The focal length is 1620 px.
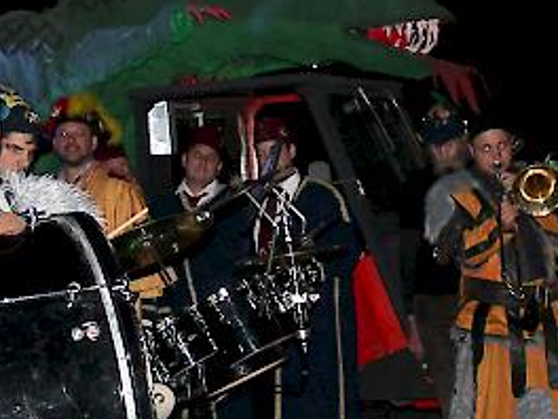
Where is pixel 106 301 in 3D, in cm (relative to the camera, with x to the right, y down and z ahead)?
(-39, 21, 366)

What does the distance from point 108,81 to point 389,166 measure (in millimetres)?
2646

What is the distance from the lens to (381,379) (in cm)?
977

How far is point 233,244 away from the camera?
27.6 ft

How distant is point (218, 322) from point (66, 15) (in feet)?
29.2

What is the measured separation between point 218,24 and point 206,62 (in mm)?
331

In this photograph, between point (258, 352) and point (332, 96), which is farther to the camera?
point (332, 96)

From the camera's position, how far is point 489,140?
7254mm

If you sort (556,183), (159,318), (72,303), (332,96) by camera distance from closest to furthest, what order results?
(72,303) < (159,318) < (556,183) < (332,96)

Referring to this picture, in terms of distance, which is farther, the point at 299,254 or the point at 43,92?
the point at 43,92

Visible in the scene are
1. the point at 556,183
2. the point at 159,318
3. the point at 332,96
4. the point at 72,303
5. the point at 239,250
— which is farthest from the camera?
the point at 332,96

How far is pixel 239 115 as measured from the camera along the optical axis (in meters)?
13.0

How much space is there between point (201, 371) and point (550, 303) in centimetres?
276

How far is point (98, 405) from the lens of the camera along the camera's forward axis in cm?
357

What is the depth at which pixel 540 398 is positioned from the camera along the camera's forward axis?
7.14 metres

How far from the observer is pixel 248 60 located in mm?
13547

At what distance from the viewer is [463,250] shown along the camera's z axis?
23.6ft

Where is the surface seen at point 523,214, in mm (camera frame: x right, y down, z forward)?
(1085, 23, 7205)

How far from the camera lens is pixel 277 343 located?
4.82m

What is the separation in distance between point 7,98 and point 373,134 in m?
7.52

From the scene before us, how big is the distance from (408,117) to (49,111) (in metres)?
2.94

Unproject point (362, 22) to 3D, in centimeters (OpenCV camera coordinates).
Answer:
(70, -157, 1356)
